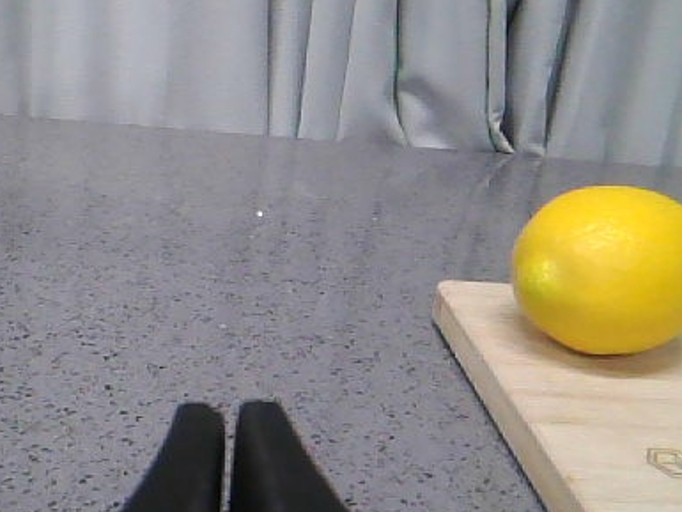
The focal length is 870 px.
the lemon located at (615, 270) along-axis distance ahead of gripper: 18.7 centimetres.
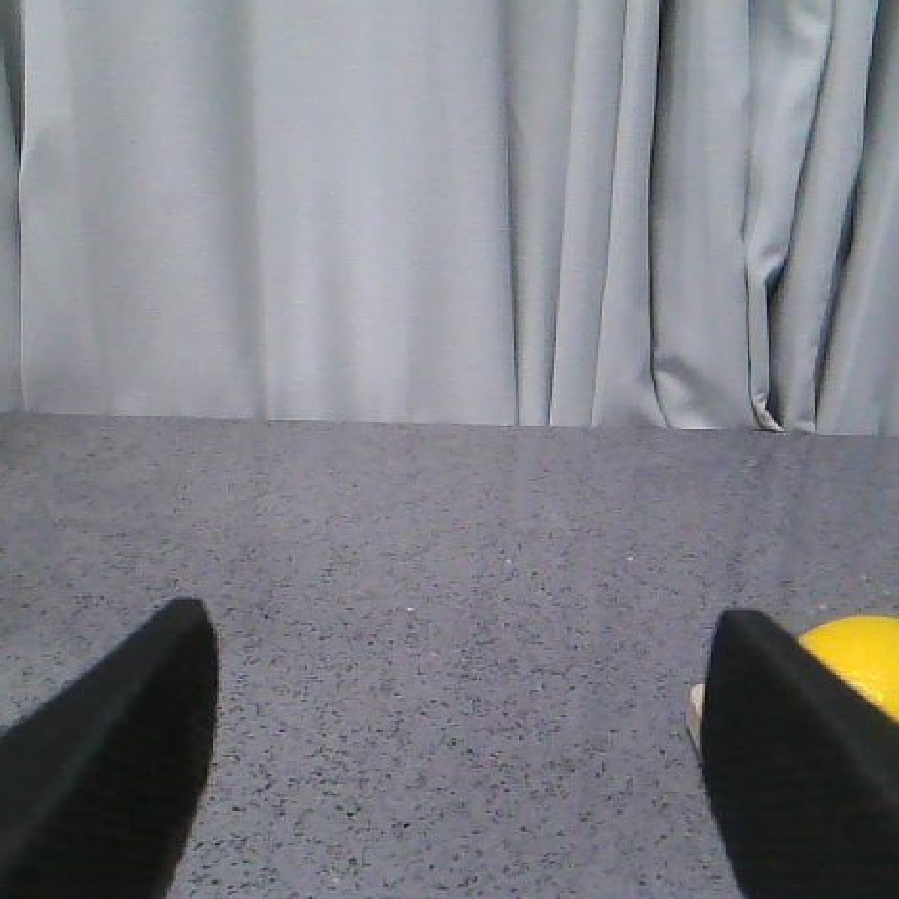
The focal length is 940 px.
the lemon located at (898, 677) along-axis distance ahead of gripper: 18.4 centimetres.
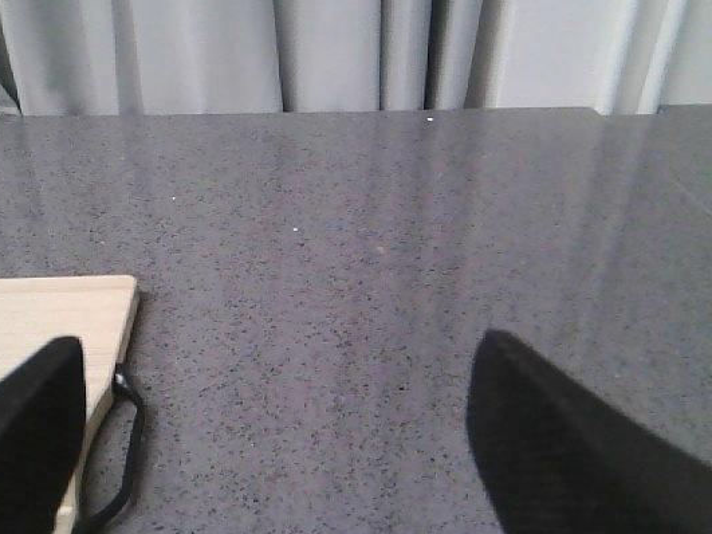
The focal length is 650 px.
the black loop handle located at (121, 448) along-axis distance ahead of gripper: 18.1 centimetres.
